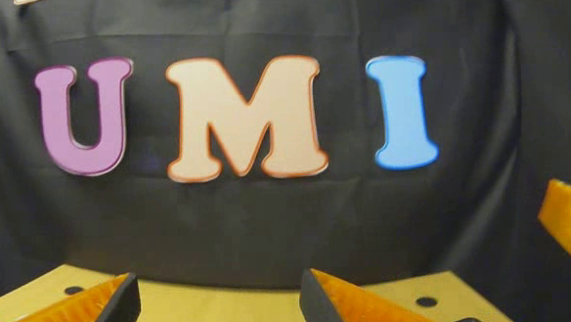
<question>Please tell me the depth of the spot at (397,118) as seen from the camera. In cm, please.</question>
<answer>66.1 centimeters.</answer>
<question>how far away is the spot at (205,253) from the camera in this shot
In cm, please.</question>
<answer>65.9 centimeters.</answer>
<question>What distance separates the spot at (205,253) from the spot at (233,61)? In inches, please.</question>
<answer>19.1 inches.</answer>
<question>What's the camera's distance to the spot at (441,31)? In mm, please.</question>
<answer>681 millimeters.</answer>
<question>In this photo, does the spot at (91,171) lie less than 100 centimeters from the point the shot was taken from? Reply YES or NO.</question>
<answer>YES.</answer>
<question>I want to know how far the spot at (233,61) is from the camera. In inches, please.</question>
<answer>24.4 inches.</answer>
